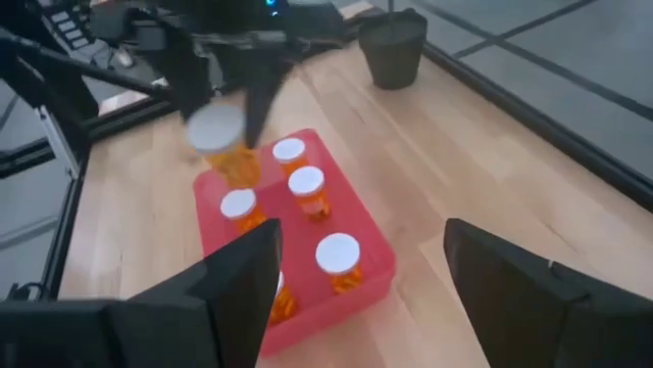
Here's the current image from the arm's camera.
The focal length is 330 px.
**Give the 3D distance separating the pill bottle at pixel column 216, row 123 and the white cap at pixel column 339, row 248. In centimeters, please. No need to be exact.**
about 18 cm

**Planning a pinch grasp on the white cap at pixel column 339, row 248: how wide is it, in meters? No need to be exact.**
about 0.05 m

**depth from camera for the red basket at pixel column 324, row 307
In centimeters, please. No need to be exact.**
about 31 cm

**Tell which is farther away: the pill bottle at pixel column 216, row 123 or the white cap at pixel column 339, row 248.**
the white cap

